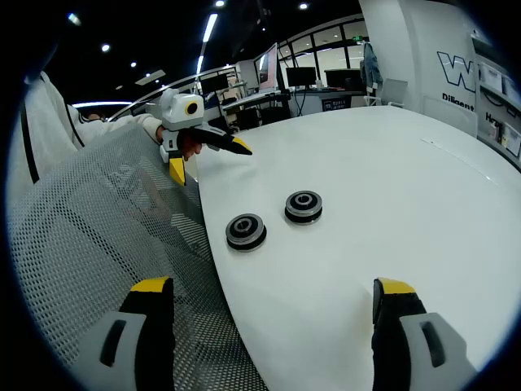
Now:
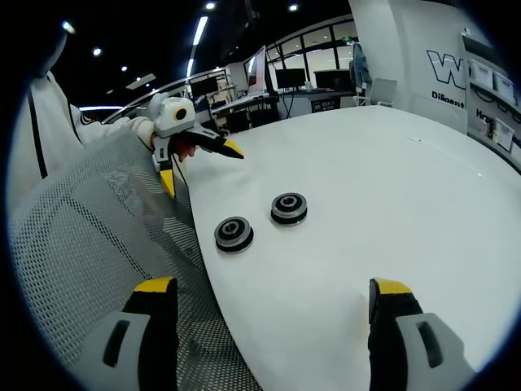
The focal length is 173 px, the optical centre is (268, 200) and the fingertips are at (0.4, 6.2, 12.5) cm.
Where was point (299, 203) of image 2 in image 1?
[314, 201]
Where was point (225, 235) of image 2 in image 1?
[237, 232]
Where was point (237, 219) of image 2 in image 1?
[250, 216]
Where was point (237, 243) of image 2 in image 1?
[249, 241]
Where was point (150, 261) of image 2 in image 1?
[157, 257]
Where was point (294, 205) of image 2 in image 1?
[309, 204]
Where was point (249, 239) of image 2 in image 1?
[262, 238]
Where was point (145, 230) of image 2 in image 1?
[151, 226]
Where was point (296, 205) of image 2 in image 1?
[311, 204]
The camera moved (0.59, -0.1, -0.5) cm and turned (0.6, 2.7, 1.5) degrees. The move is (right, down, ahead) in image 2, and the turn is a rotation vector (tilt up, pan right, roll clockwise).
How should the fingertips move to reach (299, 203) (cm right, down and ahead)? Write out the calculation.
Same point in image 1: (314, 201)
Lens distortion: small
Corrected for the turn = (314, 201) rotated by (-0.6, -2.7, -1.5) degrees = (305, 202)
Disparity in x = 305 - 299 = 6 px, too small to triangulate
Depth by eye ≈ 19.8 cm
Right of the camera = (x - centre x) * depth / focal length = (299 - 268) * 19.8 / 173 = 3.5 cm
Down from the camera = (y - centre y) * depth / focal length = (203 - 200) * 19.8 / 173 = 0.3 cm
From the fingertips = (right, down, depth) - fingertips = (3.5, 0.3, 19.8) - (0.4, 6.2, 12.5) = (3.1, -5.9, 7.3) cm
Between the fingers? no
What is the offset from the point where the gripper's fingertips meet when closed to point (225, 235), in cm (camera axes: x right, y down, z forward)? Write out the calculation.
Same point in image 1: (237, 232)
Lens distortion: small
Corrected for the turn = (237, 232) rotated by (-0.6, -2.7, -1.5) degrees = (229, 235)
Disparity in x = 229 - 225 = 4 px, too small to triangulate
Depth by eye ≈ 17.9 cm
Right of the camera = (x - centre x) * depth / focal length = (225 - 268) * 17.9 / 173 = -4.4 cm
Down from the camera = (y - centre y) * depth / focal length = (235 - 200) * 17.9 / 173 = 3.6 cm
From the fingertips = (right, down, depth) - fingertips = (-4.4, 3.6, 17.9) - (0.4, 6.2, 12.5) = (-4.8, -2.6, 5.4) cm
Between the fingers? no
